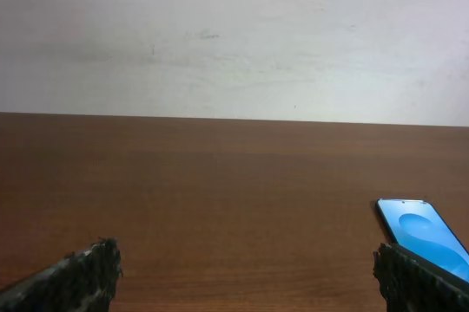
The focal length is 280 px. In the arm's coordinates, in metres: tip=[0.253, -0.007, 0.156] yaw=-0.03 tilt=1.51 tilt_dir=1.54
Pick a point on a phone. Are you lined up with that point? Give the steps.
Phone: pixel (420, 232)
Going straight down, the gripper lands: below the picture
Offset right in the picture ≈ 0.211 m
Offset up in the picture ≈ 0.181 m
Picture right, in the arm's axes = (cos(yaw), sin(yaw)) = (cos(-0.03), sin(-0.03)) = (1.000, -0.030)
Picture up, in the arm's axes = (-sin(yaw), cos(yaw)) = (0.030, 1.000)
Move = offset right * picture right + offset up * picture up = 0.211 * (1.000, -0.030) + 0.181 * (0.030, 1.000) = (0.216, 0.175) m
New position = tip + move = (0.253, -0.007) + (0.216, 0.175) = (0.469, 0.168) m
Length of the move = sqrt(0.216^2 + 0.175^2) = 0.278 m
Lined up (within 0.02 m)? 0.278 >= 0.02, so no
